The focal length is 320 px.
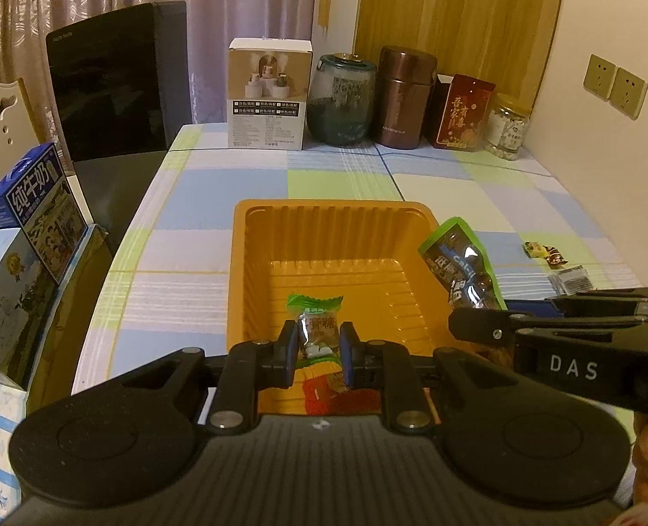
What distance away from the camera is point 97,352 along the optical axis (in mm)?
240

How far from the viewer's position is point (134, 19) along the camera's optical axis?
17.00 inches

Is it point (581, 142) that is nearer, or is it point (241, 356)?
point (241, 356)

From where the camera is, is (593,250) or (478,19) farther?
(478,19)

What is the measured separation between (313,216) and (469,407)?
0.28 m

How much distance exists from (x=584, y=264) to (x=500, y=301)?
0.41 meters

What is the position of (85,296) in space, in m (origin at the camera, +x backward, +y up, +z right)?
(-0.691, -0.100, -0.648)

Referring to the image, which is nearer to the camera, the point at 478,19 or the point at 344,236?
the point at 344,236

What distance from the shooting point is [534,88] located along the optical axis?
0.60 metres

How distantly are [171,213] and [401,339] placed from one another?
322mm

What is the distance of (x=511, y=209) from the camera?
0.49 m

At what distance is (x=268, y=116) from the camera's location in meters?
0.48

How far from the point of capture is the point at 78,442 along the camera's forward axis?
42mm

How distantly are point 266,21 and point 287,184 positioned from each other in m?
1.09

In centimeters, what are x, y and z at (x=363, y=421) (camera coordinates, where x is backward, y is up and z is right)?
(-6.2, -3.4, 0.9)

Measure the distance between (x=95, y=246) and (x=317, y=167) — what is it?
0.71 metres

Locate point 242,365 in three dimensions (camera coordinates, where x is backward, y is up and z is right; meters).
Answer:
(-0.086, -0.029, -0.023)

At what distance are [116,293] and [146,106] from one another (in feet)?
1.75

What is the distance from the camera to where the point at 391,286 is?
0.34m

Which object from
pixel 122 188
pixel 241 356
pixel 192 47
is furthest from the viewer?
pixel 192 47

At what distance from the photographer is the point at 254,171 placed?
0.48 metres

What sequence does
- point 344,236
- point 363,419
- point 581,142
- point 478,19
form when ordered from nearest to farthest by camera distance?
point 363,419
point 344,236
point 478,19
point 581,142

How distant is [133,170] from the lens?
0.70 meters
